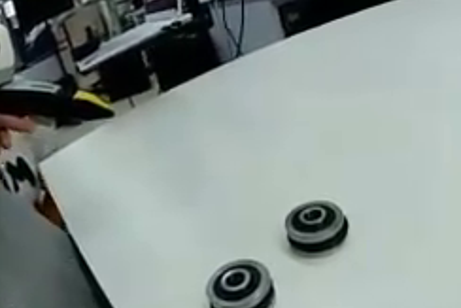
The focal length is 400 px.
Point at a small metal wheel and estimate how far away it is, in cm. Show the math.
Pixel: (242, 291)
Endpoints: (208, 299), (272, 283)
Size in the image = sqrt((272 - 208)^2 + (299 - 283)^2) = 66 px
Physical size: about 4.2 cm
Distance = focal length * physical size / size in the image = 400 * 4.2 / 66 = 25.5 cm
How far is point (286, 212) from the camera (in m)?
0.329
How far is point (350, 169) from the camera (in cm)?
35.9
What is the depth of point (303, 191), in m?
0.348
